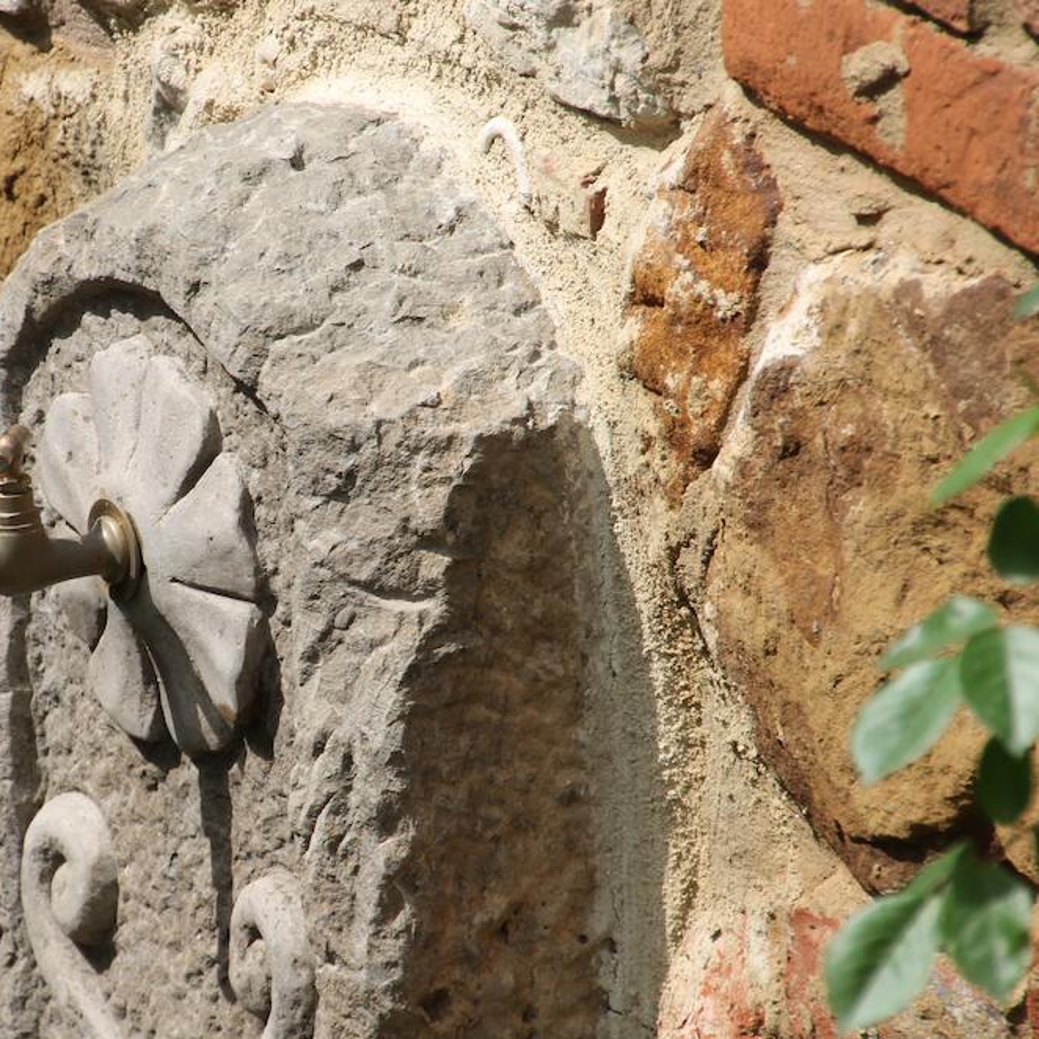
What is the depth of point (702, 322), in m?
4.064
